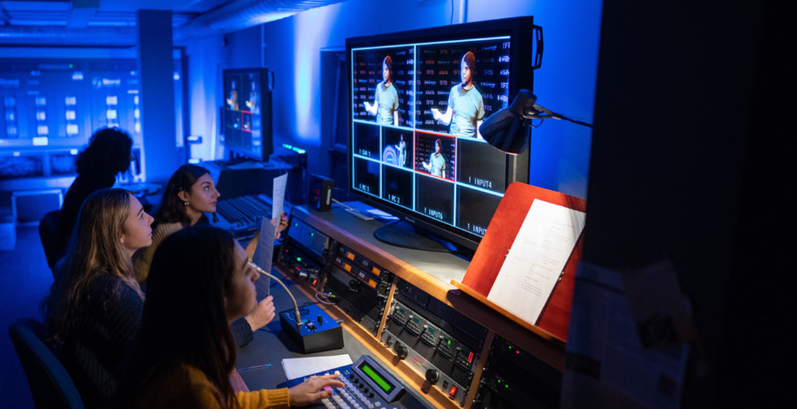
Operator: the large flat screen monitor at x=435, y=124 vs the document on music stand at x=536, y=259, which is further away
Robot: The large flat screen monitor
Operator: Which is nearer in depth, the wooden music stand at x=505, y=240 or the gooseneck microphone?
Robot: The wooden music stand
Operator: What length does the document on music stand at x=536, y=259 have?
Robot: Roughly 0.28 m
